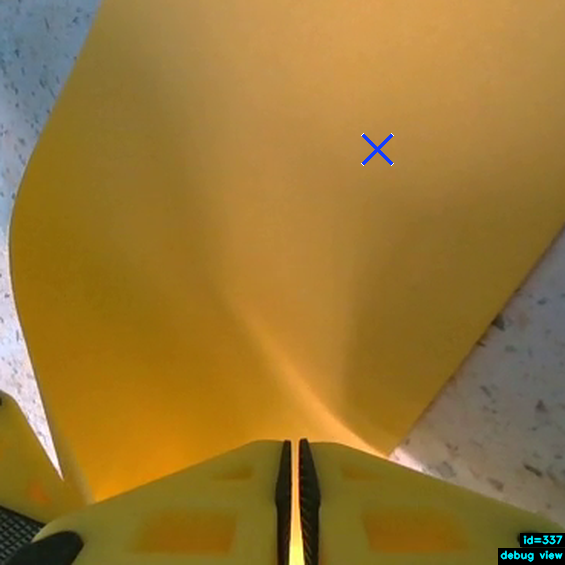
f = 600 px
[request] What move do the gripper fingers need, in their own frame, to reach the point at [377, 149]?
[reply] 1.2cm to the right, 4.6cm up, 1.6cm forward
